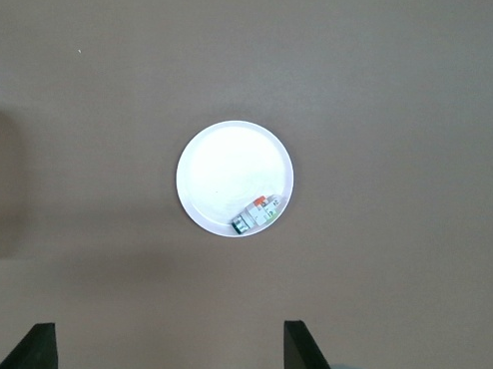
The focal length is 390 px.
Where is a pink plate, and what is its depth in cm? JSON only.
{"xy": [223, 169], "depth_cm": 62.4}
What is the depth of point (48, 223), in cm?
64.9
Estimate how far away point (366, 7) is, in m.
0.590
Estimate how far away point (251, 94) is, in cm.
61.2
